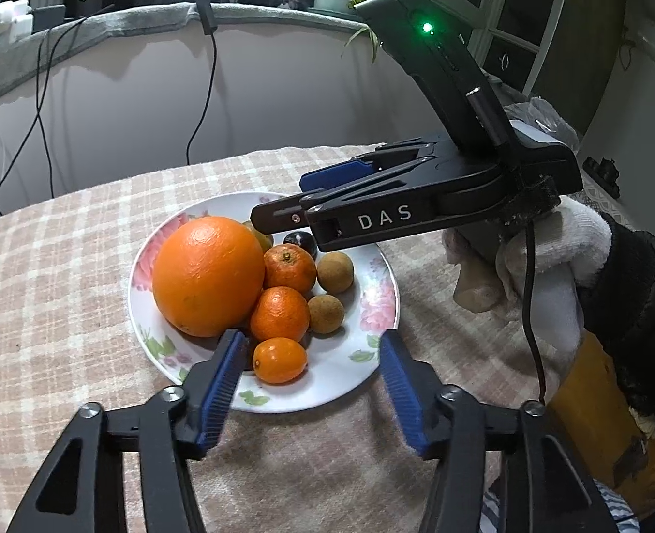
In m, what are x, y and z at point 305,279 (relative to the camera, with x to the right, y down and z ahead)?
(-0.015, 0.008, 0.193)

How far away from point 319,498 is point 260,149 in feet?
1.751

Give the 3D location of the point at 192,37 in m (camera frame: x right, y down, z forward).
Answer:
(-0.190, -0.329, 0.299)

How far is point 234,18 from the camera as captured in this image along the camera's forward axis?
0.998 ft

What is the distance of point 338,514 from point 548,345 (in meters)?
0.259

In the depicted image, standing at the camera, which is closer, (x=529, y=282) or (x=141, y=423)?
(x=141, y=423)

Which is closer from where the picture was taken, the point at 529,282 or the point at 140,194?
the point at 529,282

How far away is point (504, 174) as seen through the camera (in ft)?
0.326

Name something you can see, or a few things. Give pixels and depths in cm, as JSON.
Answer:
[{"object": "small orange kumquat", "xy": [279, 360], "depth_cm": 14.3}, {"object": "floral plate", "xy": [342, 378], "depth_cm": 15.2}]

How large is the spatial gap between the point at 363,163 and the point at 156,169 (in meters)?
0.397

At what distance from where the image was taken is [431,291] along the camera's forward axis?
0.253 meters

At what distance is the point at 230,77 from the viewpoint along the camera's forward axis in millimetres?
384

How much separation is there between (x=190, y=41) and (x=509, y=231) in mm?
453

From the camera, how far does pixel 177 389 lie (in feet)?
0.254

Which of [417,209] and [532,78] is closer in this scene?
[417,209]

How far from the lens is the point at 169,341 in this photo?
0.146 m

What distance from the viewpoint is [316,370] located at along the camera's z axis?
0.162 m

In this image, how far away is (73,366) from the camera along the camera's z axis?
0.440 feet
